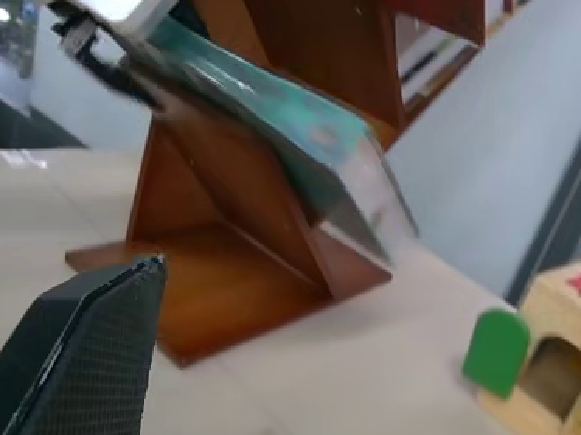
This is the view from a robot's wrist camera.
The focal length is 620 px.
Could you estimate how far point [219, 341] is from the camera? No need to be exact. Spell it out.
Forty-five centimetres.
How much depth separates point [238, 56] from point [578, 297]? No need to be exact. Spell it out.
Ten centimetres.
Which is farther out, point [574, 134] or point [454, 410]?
Point [574, 134].
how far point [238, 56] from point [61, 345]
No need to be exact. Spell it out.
Twenty-seven centimetres.
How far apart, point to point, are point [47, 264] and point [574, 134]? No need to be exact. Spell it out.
Sixty-three centimetres.
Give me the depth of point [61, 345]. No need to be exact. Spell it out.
Seven centimetres.
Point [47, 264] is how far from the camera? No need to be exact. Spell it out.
Fifty centimetres.
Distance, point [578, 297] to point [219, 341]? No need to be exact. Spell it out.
Twenty-six centimetres.
